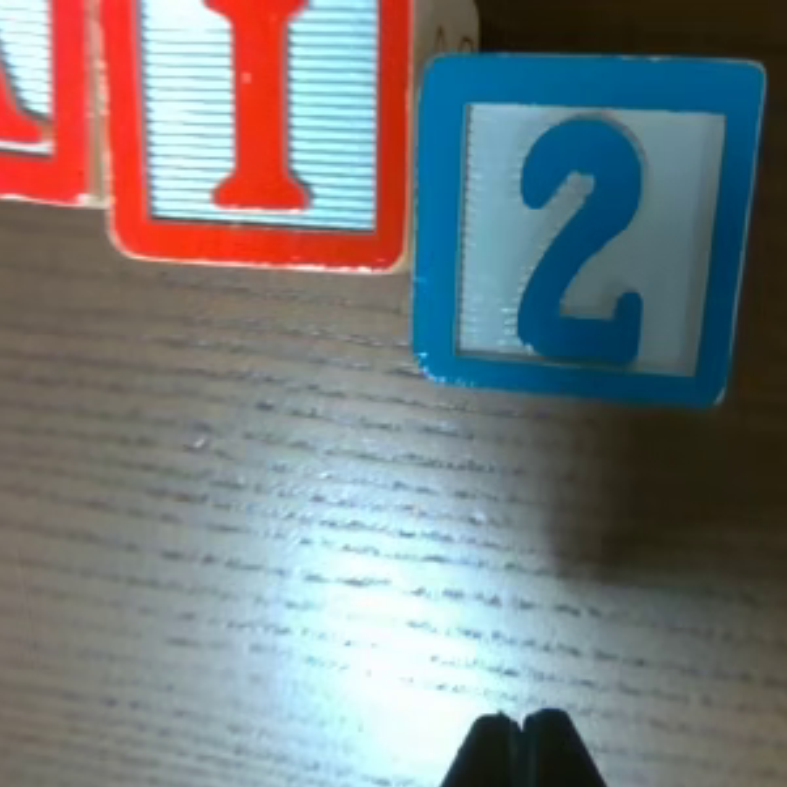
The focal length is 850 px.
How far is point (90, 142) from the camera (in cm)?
8.0
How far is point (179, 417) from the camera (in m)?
0.12
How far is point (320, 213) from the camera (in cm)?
7.9
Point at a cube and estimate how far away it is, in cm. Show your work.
Location: (584, 147)
Opposite edges: (582, 393), (593, 58)
Span in pixels = sqrt((593 - 582)**2 + (393 - 58)**2) = 335 px
True span ~ 2.9 cm
Distance from the camera = focal length * true span / span in pixels = 850 * 2.9 / 335 = 7.4 cm
